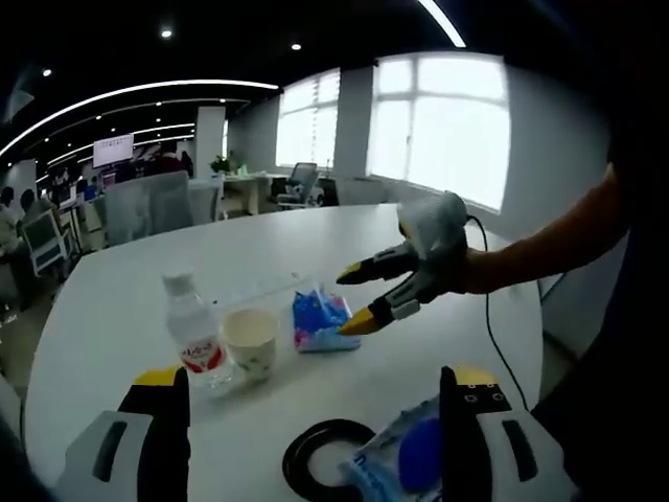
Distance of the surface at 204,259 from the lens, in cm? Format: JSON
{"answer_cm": 56.3}

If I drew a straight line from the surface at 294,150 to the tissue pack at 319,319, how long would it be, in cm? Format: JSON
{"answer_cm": 427.2}

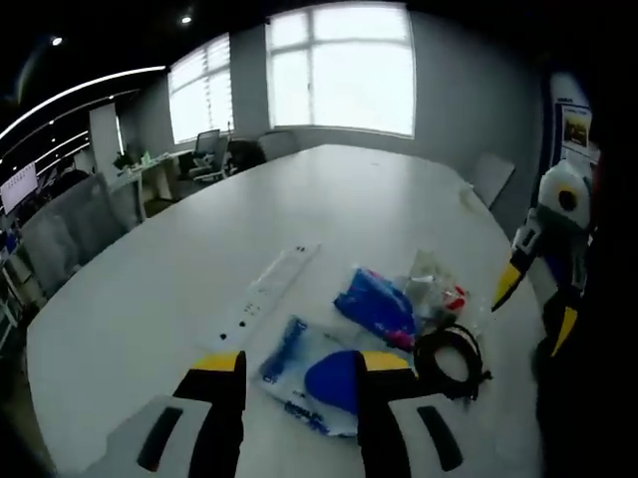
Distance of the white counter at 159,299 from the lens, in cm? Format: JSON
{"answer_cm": 32.3}

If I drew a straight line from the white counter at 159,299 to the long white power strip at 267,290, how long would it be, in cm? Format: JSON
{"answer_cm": 22.4}

